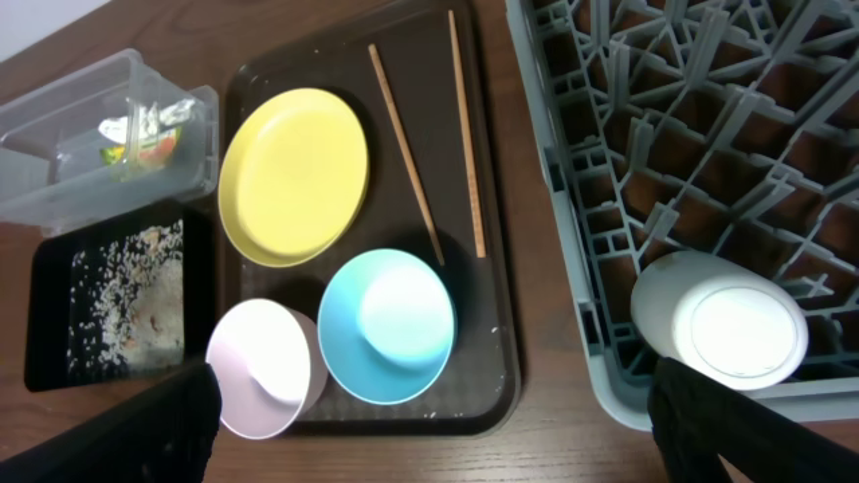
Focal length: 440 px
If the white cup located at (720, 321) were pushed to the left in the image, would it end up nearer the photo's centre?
yes
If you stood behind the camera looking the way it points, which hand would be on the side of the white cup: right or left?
right
